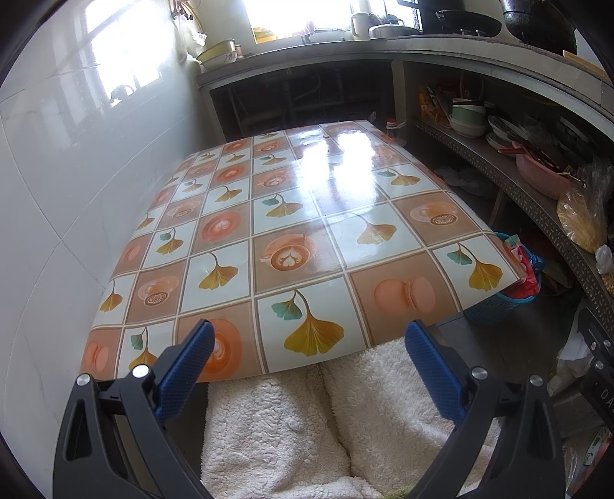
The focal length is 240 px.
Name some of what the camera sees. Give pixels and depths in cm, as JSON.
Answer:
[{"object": "table", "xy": [292, 215], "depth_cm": 31.8}]

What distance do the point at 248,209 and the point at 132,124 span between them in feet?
1.53

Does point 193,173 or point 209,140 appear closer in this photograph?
point 193,173

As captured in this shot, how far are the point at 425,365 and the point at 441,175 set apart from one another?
4.299 ft

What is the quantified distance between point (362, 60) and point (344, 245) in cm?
131.1

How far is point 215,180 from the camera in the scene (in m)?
0.46

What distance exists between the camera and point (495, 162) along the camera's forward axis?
54.1 cm

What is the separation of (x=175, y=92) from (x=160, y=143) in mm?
319

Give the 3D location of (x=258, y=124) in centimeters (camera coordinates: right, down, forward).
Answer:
(-34.5, -96.3, 147.4)

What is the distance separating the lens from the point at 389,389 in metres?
0.17

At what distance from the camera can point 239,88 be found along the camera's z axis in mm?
1237

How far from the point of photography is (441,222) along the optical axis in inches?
10.15

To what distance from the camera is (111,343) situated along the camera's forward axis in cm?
21.2

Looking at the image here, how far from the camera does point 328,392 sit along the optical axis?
0.692 feet

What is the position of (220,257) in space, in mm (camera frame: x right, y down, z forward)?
(-111, -2, 288)

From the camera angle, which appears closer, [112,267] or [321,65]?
[112,267]

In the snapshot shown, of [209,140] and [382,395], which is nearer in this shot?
[382,395]

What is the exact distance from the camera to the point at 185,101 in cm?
74.5
